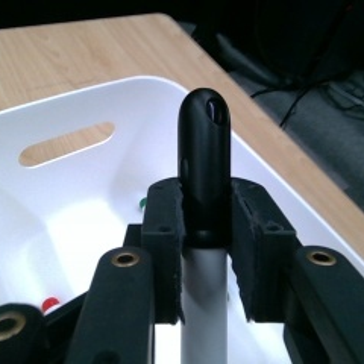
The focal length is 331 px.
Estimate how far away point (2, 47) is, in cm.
48.6
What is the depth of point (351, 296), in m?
0.056
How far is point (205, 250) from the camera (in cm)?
9.5
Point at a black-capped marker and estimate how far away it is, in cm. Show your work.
Position in the image: (204, 152)
Opposite edges: (204, 88), (204, 248)
Size in the image = 248 − 88 = 160 px
Actual size ≈ 4.8 cm
Distance from the camera = focal length × actual size ÷ size in the image = 331 × 4.8 ÷ 160 = 9.9 cm
